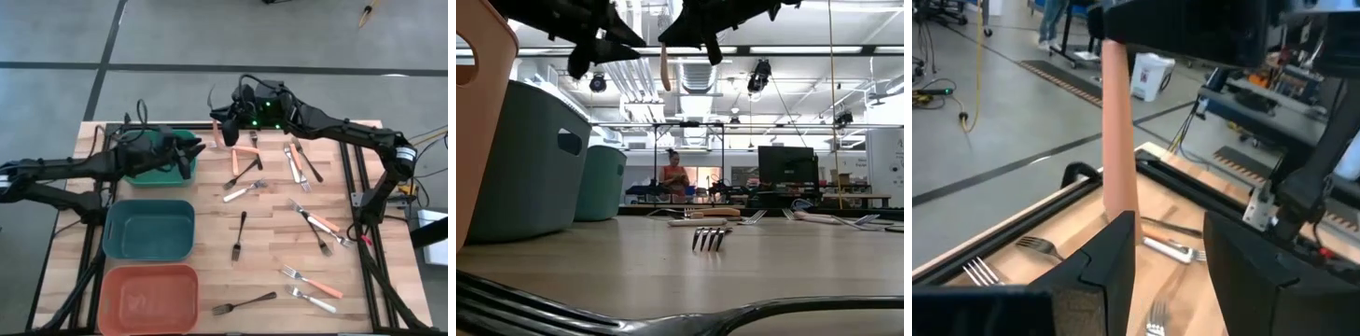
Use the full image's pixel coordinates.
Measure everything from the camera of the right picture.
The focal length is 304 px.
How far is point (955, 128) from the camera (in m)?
2.217
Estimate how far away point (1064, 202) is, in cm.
53.4
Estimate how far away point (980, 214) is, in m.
1.590
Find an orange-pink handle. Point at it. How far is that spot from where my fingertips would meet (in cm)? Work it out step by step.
Where the fingertips would meet: at (1171, 223), depth ≈ 11.0 cm
Orange-pink handle: at (1118, 121), depth ≈ 13.9 cm
Ahead = object depth − fingertip depth = 13.9 − 11.0 = 2.9 cm
Right of the fingertips ≈ -2.1 cm
Down from the fingertips ≈ -4.2 cm
Straight-line distance = √(ahead² + right² + down²) = √(2.9² + (-2.1)² + (-4.2)²) = 5.5 cm
